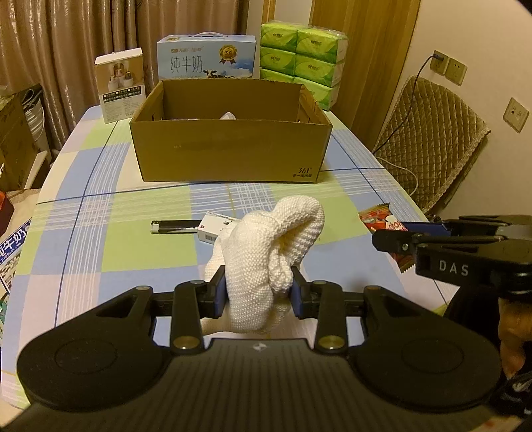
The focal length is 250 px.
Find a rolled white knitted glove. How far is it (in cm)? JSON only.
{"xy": [266, 259], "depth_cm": 12.3}
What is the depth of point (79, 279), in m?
0.28
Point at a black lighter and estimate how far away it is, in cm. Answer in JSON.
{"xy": [173, 228], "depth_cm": 35.8}
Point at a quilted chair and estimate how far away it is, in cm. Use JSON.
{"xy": [429, 143], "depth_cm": 75.4}
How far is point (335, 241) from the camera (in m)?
0.38
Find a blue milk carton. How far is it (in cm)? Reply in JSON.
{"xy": [206, 58], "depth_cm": 56.4}
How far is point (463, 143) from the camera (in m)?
0.61
